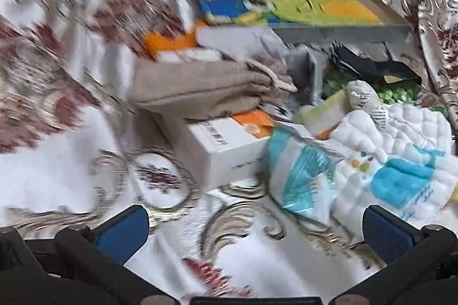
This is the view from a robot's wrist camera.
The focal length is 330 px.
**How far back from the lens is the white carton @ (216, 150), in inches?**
9.7 in or so.

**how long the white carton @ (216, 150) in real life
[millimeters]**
Roughly 79 mm at its longest.

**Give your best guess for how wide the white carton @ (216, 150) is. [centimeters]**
Around 5.6 cm across.

